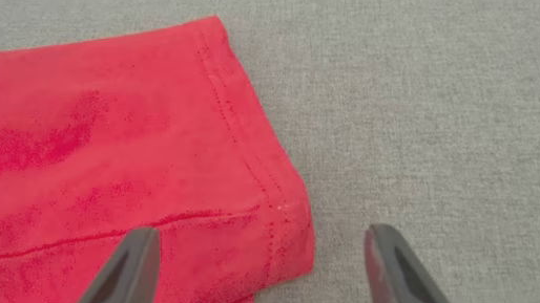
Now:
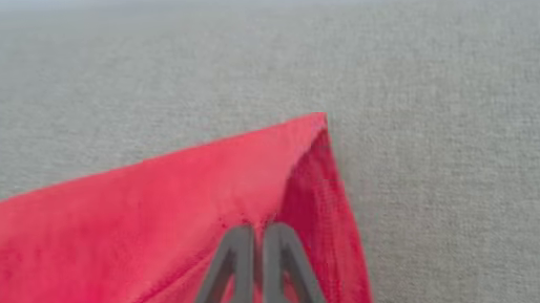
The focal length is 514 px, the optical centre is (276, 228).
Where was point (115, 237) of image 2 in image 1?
[18, 98]
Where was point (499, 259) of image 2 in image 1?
[368, 118]
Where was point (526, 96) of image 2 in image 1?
[389, 8]
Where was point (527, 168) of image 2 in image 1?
[390, 55]
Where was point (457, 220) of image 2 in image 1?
[332, 93]
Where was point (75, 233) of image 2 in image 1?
out of view
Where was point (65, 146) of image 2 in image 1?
out of view
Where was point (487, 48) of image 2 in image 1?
out of view
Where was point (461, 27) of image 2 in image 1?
out of view
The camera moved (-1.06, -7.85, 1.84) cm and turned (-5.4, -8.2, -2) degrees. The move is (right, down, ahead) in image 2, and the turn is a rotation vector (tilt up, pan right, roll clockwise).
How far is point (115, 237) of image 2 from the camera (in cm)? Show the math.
In image 1: (18, 98)
Lens distortion: small
Corrected for the turn = (18, 98) rotated by (5.4, 8.2, 2) degrees = (104, 47)
Parallax in y = 47 - 237 = -190 px
Pixels from centre = 47 - 228 = -181 px
Depth = (focal length * move down - pixels from centre * move ahead) / parallax = (514 * (-7.85) - (-181) * 1.84) / (-190) = (-4034.9 - (-333.04)) / (-190) = -3701.86 / (-190) = 19.5 cm
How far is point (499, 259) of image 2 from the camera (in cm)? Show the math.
In image 1: (368, 118)
Lens distortion: small
Corrected for the turn = (368, 118) rotated by (5.4, 8.2, 2) degrees = (455, 66)
Parallax in y = 66 - 259 = -193 px
Pixels from centre = 66 - 228 = -162 px
Depth = (focal length * move down - pixels from centre * move ahead) / parallax = (514 * (-7.85) - (-162) * 1.84) / (-193) = (-4034.9 - (-298.08)) / (-193) = -3736.82 / (-193) = 19.4 cm
